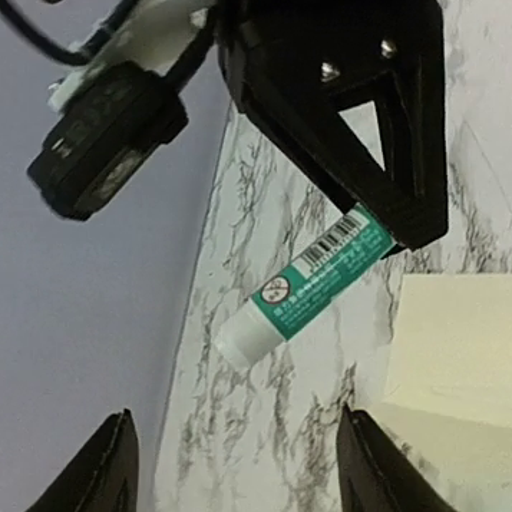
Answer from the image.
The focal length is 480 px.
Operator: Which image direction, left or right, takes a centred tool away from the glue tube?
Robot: left
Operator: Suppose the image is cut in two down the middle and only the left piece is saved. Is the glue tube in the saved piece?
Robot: no
